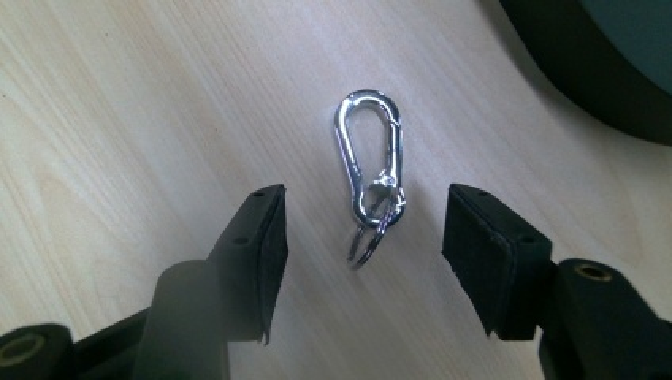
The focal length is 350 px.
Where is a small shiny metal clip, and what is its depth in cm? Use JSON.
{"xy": [365, 98], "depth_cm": 12.4}
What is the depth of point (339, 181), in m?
0.126
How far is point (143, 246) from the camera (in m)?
0.128
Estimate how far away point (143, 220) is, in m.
0.127
